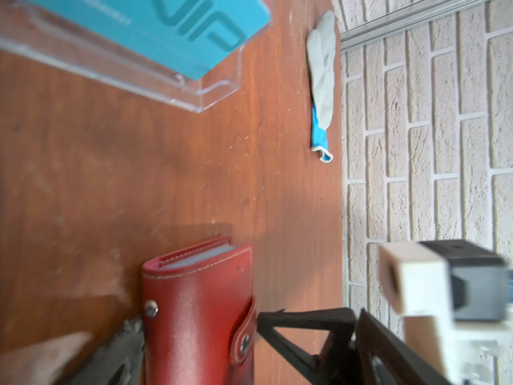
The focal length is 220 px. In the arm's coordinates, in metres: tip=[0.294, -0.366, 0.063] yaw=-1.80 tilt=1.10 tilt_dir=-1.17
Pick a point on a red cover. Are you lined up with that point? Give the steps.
Red cover: at (200, 326)
Where the gripper would land if it went straight down: (210, 313)
Gap right in the picture ≈ -0.006 m
Gap up in the picture ≈ -0.004 m
Picture right, in the arm's axes = (cos(yaw), sin(yaw)) = (cos(-1.80), sin(-1.80)) = (-0.227, -0.974)
Picture up, in the arm's axes = (-sin(yaw), cos(yaw)) = (0.974, -0.227)
Move = gap right × picture right + gap up × picture up = -0.006 × (-0.227, -0.974) + (-0.004) × (0.974, -0.227) = (-0.003, 0.007) m
New position = tip + move = (0.294, -0.366) + (-0.003, 0.007) = (0.291, -0.359) m
Length of the move = √((-0.003)² + 0.007²) = 0.008 m
Lined up (within 0.02 m)? 0.008 < 0.02, so yes
